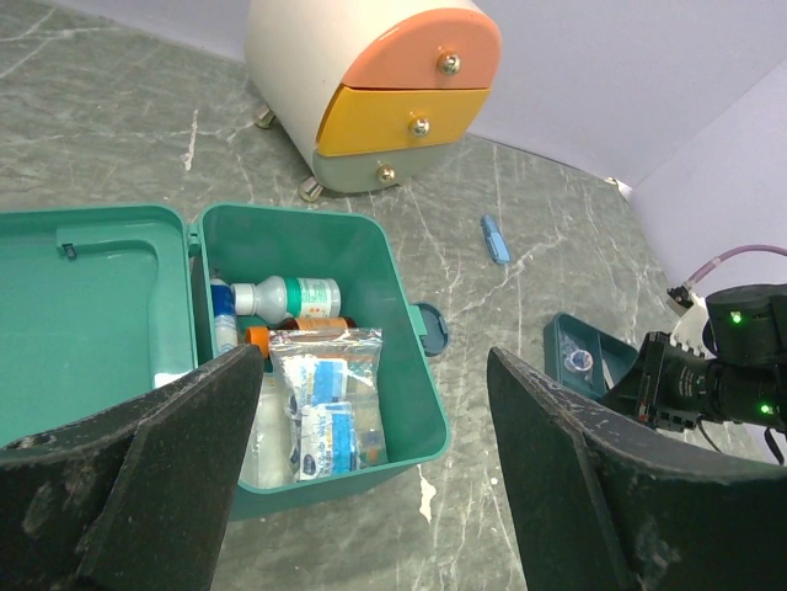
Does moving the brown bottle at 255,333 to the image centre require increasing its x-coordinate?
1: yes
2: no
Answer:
1
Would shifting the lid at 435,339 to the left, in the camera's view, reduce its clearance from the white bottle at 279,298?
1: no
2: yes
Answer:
2
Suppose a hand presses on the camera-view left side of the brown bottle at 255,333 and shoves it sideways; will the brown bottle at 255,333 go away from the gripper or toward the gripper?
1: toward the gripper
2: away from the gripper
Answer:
1
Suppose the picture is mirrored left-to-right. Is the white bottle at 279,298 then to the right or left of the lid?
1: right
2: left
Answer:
1
